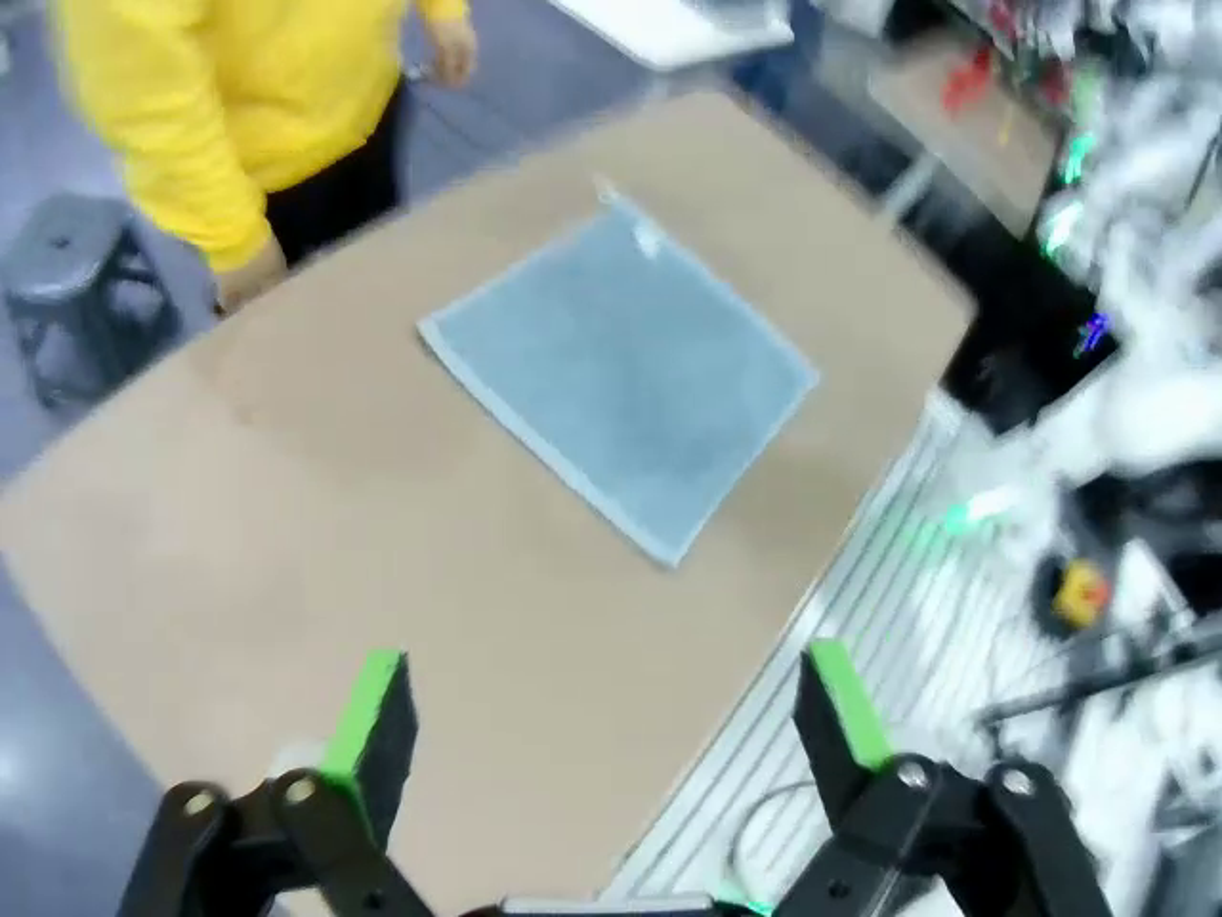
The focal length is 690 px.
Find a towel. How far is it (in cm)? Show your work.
Location: (621, 373)
Edge pixels: (514, 265), (743, 471)
Size in pixels = √((743 - 514)² + (471 - 265)²) = 308 px
Real size ≈ 32.8 cm
Depth = focal length · real size / size in pixels = 690 · 32.8 / 308 = 73.5 cm
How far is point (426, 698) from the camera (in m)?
0.518
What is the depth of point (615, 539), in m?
0.630
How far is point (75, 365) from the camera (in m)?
1.251
